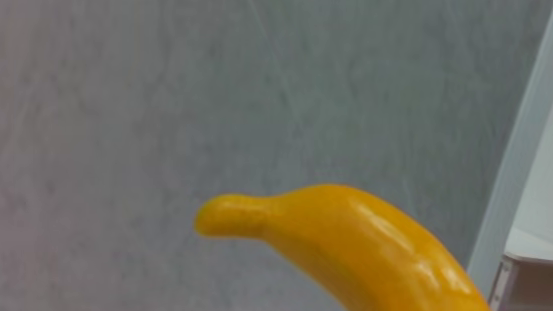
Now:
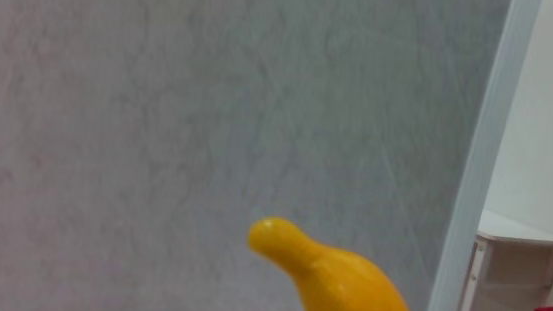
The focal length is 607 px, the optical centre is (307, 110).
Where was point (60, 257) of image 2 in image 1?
[72, 282]
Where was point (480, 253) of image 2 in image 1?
[505, 273]
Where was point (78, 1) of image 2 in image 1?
[99, 29]
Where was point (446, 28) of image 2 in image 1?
[476, 56]
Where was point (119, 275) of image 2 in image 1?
[130, 301]
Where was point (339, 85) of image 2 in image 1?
[361, 113]
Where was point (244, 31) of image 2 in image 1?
[266, 59]
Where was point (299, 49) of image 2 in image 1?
[321, 77]
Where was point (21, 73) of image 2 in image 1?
[39, 101]
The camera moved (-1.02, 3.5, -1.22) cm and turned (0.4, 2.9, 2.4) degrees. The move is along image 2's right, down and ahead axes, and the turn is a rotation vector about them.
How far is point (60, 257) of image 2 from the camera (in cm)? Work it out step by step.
Match in image 1: (72, 282)
Lens distortion: small
With the camera's turn undone = (72, 282) rotated by (-0.4, -2.9, -2.4) degrees = (43, 301)
Shift in y = 301 - 257 = 44 px
Pixels from centre = 301 - 110 = 191 px
Depth = (focal length * move down - pixels from centre * move ahead) / shift = (607 * 3.5 - 191 * (-1.22)) / 44 = (2124.5 - (-233.02)) / 44 = 2357.52 / 44 = 53.6 cm
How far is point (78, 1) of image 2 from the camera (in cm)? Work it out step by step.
Match in image 1: (99, 29)
Lens distortion: small
With the camera's turn undone = (99, 29) rotated by (-0.4, -2.9, -2.4) degrees = (61, 41)
Shift in y = 41 - 1 = 40 px
Pixels from centre = 41 - 110 = -69 px
Depth = (focal length * move down - pixels from centre * move ahead) / shift = (607 * 3.5 - (-69) * (-1.22)) / 40 = (2124.5 - 84.18) / 40 = 2040.32 / 40 = 51.0 cm
